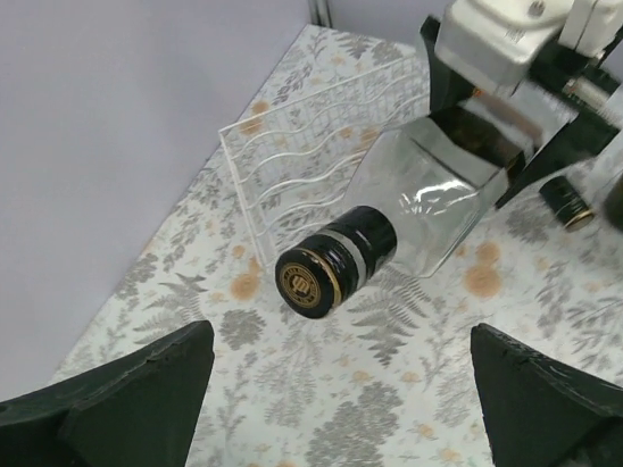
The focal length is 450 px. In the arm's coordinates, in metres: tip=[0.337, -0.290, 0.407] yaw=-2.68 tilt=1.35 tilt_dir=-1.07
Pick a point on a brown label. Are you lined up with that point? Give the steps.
Brown label: at (299, 283)
Spot straight below the gripper: (398, 453)
Offset right in the image: about -0.015 m
Offset up in the image: about 0.021 m
Image right, in the arm's axes = (cos(yaw), sin(yaw)) = (cos(-2.68), sin(-2.68)) = (-0.895, -0.445)
Image up, in the arm's axes = (-sin(yaw), cos(yaw)) = (0.445, -0.895)
Move = offset right * image right + offset up * image up = -0.015 * (-0.895, -0.445) + 0.021 * (0.445, -0.895) = (0.023, -0.012) m
New position = tip + move = (0.337, -0.290) + (0.023, -0.012) = (0.360, -0.302) m
Distance to move = sqrt(0.023^2 + (-0.012)^2) = 0.026 m
Lined up (within 0.02 m)? 0.026 >= 0.02, so no
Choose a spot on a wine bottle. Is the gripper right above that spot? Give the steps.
Wine bottle: at (430, 176)
Spot straight below the gripper: (398, 453)
Offset right in the image: about 0.038 m
Offset up in the image: about 0.083 m
Image right, in the arm's axes = (cos(yaw), sin(yaw)) = (cos(-2.68), sin(-2.68)) = (-0.895, -0.445)
Image up, in the arm's axes = (-sin(yaw), cos(yaw)) = (0.445, -0.895)
Move = offset right * image right + offset up * image up = 0.038 * (-0.895, -0.445) + 0.083 * (0.445, -0.895) = (0.003, -0.091) m
New position = tip + move = (0.337, -0.290) + (0.003, -0.091) = (0.340, -0.381) m
Distance to move = sqrt(0.003^2 + (-0.091)^2) = 0.091 m
Lined up (within 0.02 m)? 0.091 >= 0.02, so no
